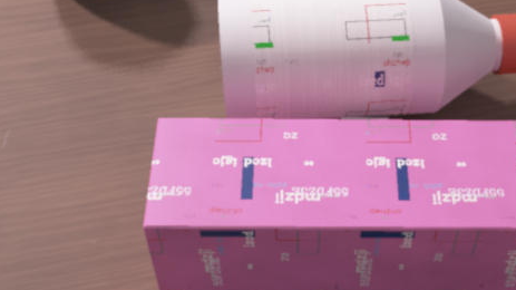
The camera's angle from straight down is 39°.
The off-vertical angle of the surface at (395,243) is 0°.
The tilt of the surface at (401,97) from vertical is 0°.
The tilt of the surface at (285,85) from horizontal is 69°.
